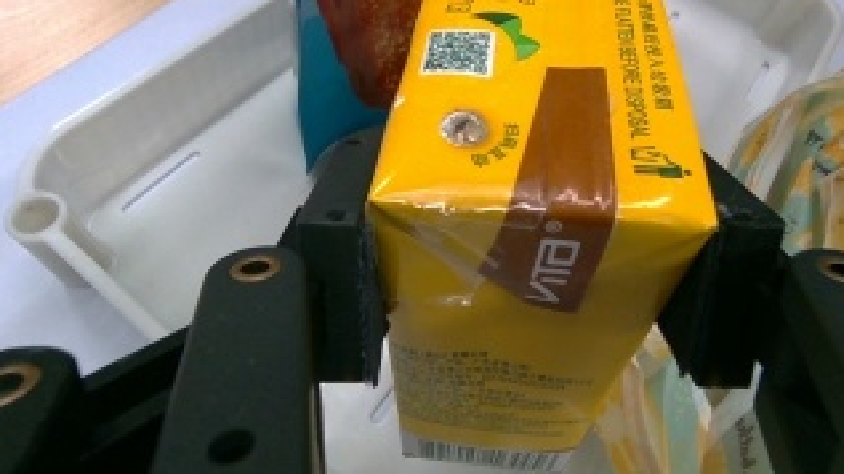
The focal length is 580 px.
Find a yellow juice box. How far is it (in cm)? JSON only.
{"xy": [541, 211], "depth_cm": 7.1}
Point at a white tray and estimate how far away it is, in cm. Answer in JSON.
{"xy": [163, 185], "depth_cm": 22.1}
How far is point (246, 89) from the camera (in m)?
0.25
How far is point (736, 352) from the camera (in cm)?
7.9
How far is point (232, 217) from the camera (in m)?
0.22
